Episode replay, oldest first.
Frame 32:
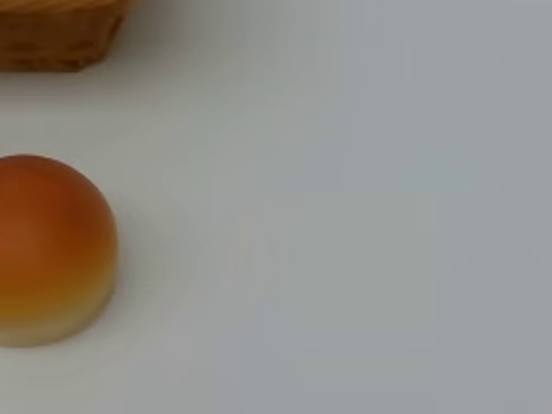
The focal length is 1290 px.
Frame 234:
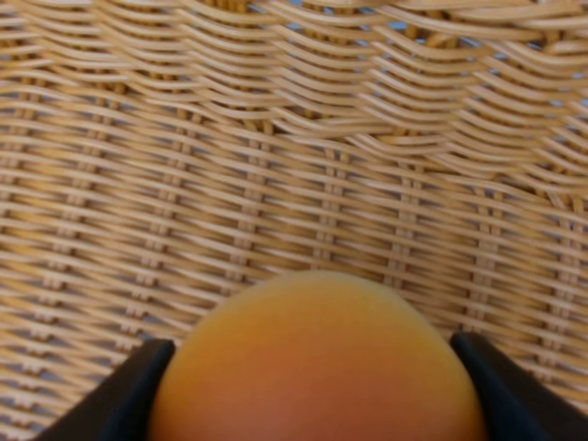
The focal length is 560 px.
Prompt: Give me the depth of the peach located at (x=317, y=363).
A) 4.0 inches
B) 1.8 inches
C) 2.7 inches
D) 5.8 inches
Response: A)

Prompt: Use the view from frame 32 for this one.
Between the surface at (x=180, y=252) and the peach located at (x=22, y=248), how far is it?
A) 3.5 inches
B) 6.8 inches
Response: A)

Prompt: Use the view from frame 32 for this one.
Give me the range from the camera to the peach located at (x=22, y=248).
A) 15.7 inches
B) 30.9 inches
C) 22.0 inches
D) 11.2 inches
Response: A)

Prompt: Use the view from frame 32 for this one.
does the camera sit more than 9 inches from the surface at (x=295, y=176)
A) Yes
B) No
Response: A)

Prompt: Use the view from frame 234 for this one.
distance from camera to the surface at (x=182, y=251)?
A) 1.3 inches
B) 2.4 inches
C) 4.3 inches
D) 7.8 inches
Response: D)

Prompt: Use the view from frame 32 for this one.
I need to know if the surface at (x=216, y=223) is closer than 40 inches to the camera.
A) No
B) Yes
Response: B)

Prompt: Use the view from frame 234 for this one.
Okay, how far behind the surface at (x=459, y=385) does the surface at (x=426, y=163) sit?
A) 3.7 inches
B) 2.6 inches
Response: A)

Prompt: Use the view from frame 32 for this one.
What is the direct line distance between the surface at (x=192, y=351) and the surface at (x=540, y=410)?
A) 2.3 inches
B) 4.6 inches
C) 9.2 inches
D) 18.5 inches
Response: B)

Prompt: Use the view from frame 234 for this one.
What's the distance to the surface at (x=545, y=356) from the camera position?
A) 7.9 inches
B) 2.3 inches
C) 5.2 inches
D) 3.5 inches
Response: A)

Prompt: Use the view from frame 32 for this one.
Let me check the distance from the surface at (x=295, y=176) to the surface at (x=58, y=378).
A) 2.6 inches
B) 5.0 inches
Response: B)

